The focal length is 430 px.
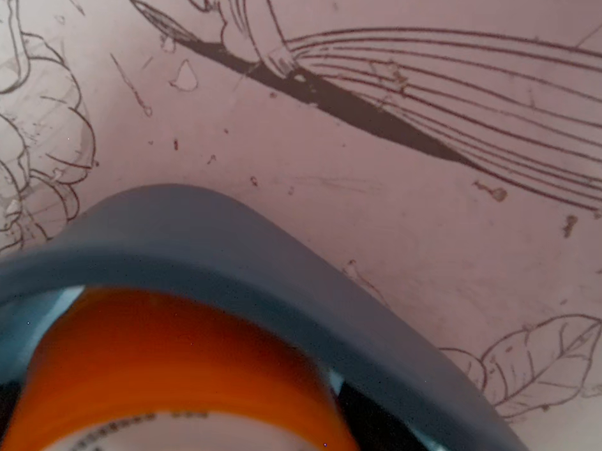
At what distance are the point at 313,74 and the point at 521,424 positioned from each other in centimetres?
12.2

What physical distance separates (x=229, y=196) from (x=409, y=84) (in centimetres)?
5.5

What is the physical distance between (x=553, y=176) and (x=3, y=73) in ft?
0.501

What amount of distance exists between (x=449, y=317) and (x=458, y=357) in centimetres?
1.3

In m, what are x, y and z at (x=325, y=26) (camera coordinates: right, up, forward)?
(0.006, 0.048, 0.112)

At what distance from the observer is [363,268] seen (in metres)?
0.138

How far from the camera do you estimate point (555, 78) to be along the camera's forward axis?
12.7cm

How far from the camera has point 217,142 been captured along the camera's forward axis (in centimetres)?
11.9

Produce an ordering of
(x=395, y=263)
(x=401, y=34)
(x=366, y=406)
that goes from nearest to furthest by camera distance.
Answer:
(x=366, y=406) → (x=401, y=34) → (x=395, y=263)

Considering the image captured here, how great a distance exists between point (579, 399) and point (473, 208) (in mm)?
68

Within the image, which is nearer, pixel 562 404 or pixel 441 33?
pixel 441 33

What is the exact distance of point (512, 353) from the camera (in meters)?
0.156

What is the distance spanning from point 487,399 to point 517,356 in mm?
16

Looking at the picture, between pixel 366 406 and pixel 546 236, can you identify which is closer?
pixel 366 406

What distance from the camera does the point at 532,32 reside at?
0.121 m

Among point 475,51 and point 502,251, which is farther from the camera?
point 502,251

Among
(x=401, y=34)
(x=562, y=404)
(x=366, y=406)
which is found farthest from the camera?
(x=562, y=404)

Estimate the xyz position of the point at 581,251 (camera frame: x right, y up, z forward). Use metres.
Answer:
(0.073, -0.005, 0.146)

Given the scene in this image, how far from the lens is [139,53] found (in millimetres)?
106

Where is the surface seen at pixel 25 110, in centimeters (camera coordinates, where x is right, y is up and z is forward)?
(-7.8, 3.0, 10.6)

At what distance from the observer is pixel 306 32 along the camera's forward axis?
11.2 centimetres

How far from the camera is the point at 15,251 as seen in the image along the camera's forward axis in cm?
12.1

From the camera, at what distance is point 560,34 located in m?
0.123
